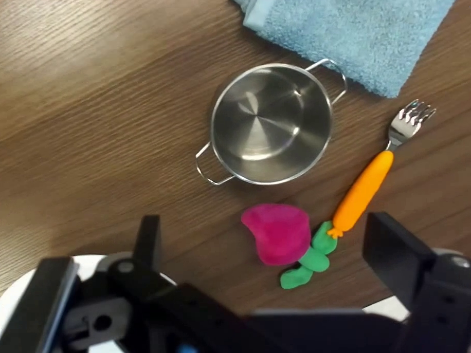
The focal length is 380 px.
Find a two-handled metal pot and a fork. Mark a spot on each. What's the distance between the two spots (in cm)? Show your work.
Two-handled metal pot: at (271, 123), depth ~ 36.3 cm
Fork: at (362, 192), depth ~ 38.3 cm
Offset across the image ~ 11.7 cm
Depth offset = 38.3 - 36.3 = 2.0 cm
Distance = sqrt(offset across the image**2 + depth offset**2) = sqrt(11.7**2 + 2.0**2) = 11.9 cm
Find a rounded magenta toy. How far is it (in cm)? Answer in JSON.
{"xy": [278, 234], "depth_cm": 35.3}
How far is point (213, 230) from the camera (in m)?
0.405
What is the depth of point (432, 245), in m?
0.415
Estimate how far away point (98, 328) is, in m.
0.113
